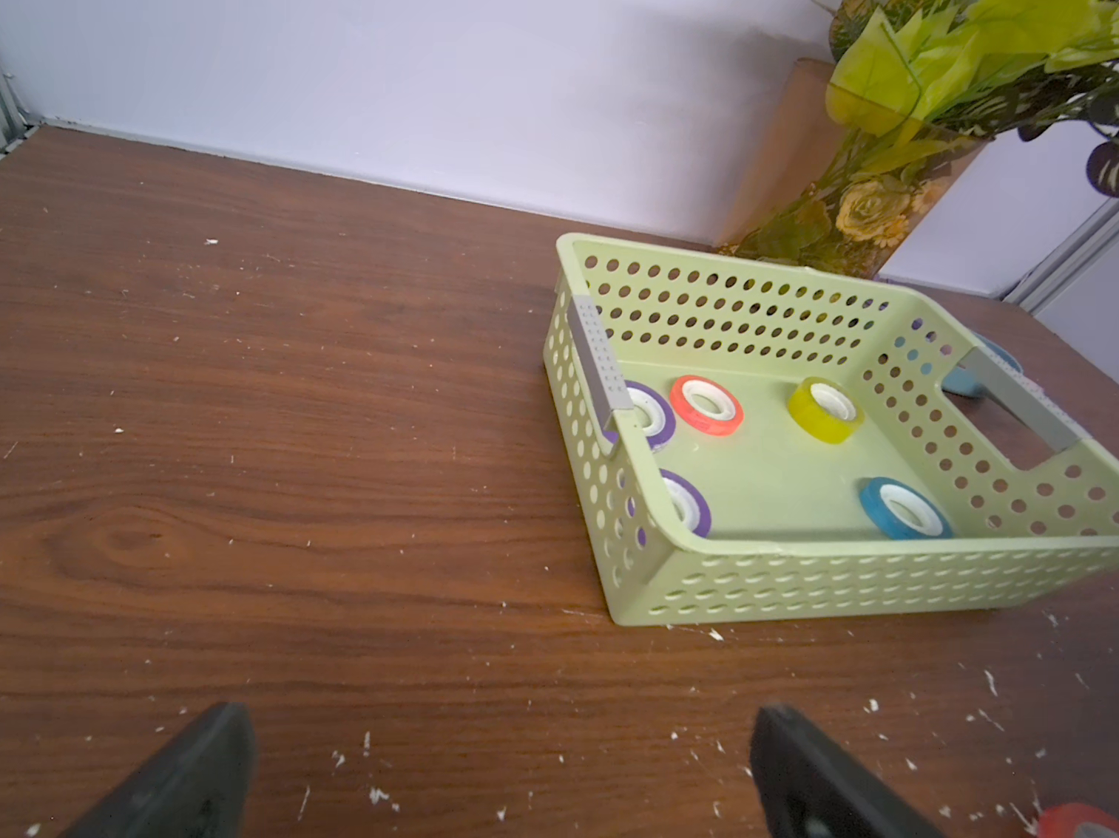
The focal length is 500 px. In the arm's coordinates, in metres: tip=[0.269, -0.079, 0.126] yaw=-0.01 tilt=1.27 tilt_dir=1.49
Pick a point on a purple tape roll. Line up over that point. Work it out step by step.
Purple tape roll: at (663, 417)
Going straight down, the gripper lands at: (430, 822)
Error right in the picture ≈ 0.132 m
Error up in the picture ≈ 0.206 m
Picture right, in the arm's axes = (cos(yaw), sin(yaw)) = (cos(-0.01), sin(-0.01)) = (1.000, -0.010)
Picture up, in the arm's axes = (-sin(yaw), cos(yaw)) = (0.010, 1.000)
Move = error right × picture right + error up × picture up = 0.132 × (1.000, -0.010) + 0.206 × (0.010, 1.000) = (0.134, 0.205) m
Target = tip + move = (0.269, -0.079) + (0.134, 0.205) = (0.403, 0.126) m
Length of the move = √(0.134² + 0.205²) = 0.245 m
Lined up before the move (within 0.02 m)? 0.245 ≥ 0.02, so no
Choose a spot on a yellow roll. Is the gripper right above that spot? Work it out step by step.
Yellow roll: at (826, 411)
Going straight down, the gripper lands at: (430, 822)
Error right in the picture ≈ 0.263 m
Error up in the picture ≈ 0.234 m
Picture right, in the arm's axes = (cos(yaw), sin(yaw)) = (cos(-0.01), sin(-0.01)) = (1.000, -0.010)
Picture up, in the arm's axes = (-sin(yaw), cos(yaw)) = (0.010, 1.000)
Move = error right × picture right + error up × picture up = 0.263 × (1.000, -0.010) + 0.234 × (0.010, 1.000) = (0.265, 0.231) m
Target = tip + move = (0.269, -0.079) + (0.265, 0.231) = (0.534, 0.152) m
Length of the move = √(0.265² + 0.231²) = 0.352 m
Lined up (within 0.02 m)? 0.352 ≥ 0.02, so no
